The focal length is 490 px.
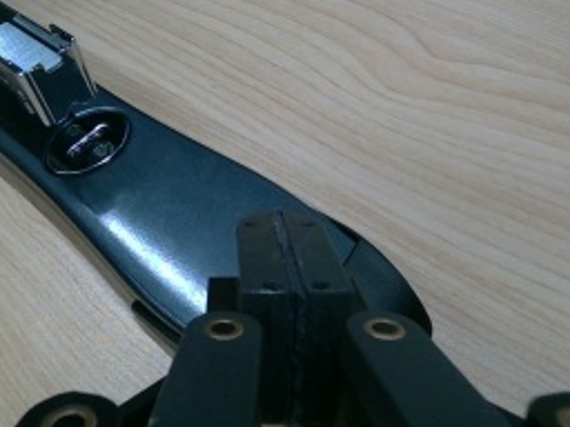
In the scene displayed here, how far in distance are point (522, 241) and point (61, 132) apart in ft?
0.45

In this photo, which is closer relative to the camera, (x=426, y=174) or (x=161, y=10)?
(x=426, y=174)

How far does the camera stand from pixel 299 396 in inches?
3.04

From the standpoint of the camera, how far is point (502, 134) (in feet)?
0.54

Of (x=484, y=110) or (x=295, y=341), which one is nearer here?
(x=295, y=341)

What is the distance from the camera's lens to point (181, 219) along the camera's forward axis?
11.4 cm

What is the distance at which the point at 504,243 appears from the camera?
0.459 feet

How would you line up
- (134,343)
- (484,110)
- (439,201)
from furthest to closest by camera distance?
(484,110)
(439,201)
(134,343)

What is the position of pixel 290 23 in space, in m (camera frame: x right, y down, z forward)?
(0.002, -0.079, 0.202)

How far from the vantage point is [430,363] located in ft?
0.21

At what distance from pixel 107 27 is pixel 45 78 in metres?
0.10

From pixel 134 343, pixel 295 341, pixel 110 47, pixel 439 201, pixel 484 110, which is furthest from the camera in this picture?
pixel 110 47

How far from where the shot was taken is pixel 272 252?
0.09 meters

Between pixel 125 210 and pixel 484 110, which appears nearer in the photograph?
pixel 125 210

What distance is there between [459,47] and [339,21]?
0.156 feet

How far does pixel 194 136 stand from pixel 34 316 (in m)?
0.08

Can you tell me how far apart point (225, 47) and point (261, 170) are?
66 millimetres

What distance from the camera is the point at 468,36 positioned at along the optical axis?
0.631ft

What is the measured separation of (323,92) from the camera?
0.18 m

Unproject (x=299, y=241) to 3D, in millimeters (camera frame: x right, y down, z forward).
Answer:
(2, 5, 90)

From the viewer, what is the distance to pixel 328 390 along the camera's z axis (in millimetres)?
76

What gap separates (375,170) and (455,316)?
0.168 ft

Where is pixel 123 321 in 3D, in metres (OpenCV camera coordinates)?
(-0.044, 0.029, 0.127)
